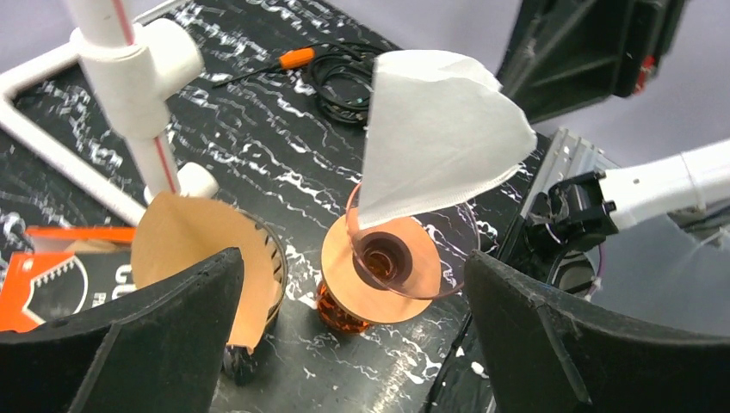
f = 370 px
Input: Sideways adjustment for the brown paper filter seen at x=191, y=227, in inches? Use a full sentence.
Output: In the left-right direction, the brown paper filter seen at x=191, y=227 is displaced from the claw by 5.2 in to the left.
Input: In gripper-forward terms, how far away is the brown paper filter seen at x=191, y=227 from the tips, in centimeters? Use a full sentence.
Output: The axial distance from the jaws to the brown paper filter seen at x=191, y=227 is 10.0 cm.
